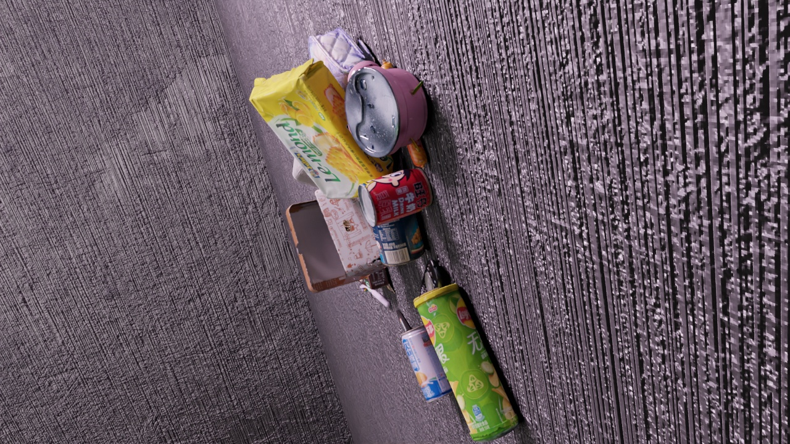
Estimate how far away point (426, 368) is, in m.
1.038
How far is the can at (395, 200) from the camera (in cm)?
82.7
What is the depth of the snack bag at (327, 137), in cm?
89.2
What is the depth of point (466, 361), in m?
0.776
